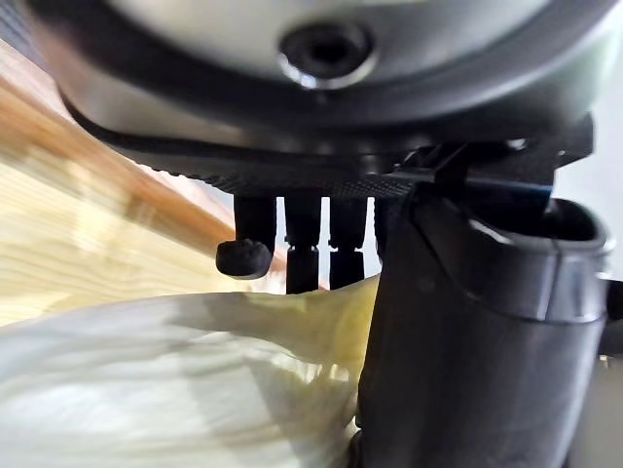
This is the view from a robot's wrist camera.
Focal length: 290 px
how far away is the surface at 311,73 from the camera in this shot 42 millimetres
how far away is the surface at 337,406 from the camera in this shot 98 millimetres
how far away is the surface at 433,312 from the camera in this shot 50 millimetres
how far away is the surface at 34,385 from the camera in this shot 113 millimetres
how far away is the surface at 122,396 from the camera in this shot 114 millimetres
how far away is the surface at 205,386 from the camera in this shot 115 millimetres
